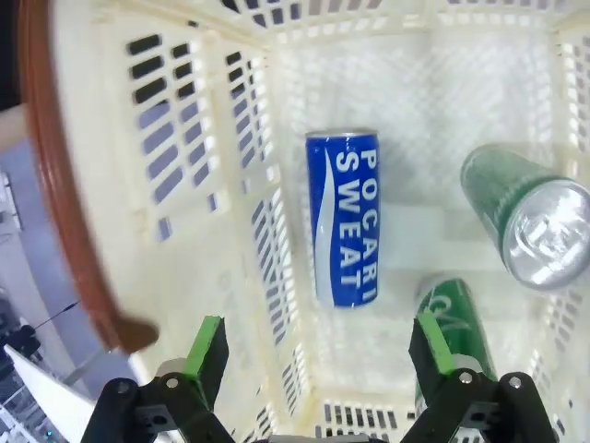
Q: In three-dimensional space, how far apart are the point at 128,402 and the blue can lettered POCARI SWEAT located at 344,217? Report lengths in cm. Round it.
A: 16 cm
Q: Quick one: depth of the blue can lettered POCARI SWEAT located at 344,217? Report lengths in cm. Round it.
A: 21 cm
Q: Could you estimate how far the cream-white slotted plastic shopping basket located at 184,138 is from the camera? Report lengths in cm. Round it.
A: 16 cm
